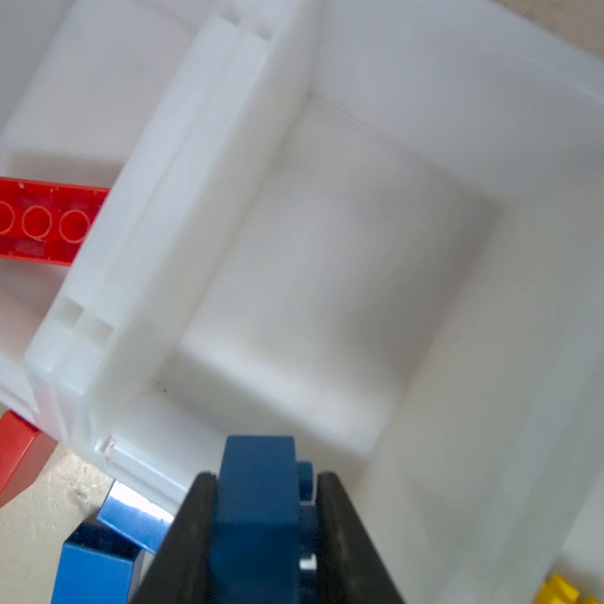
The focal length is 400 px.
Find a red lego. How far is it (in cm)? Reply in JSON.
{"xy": [23, 219], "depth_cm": 16.8}
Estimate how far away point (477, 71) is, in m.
0.13
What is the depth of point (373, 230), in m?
0.18
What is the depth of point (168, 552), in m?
0.07
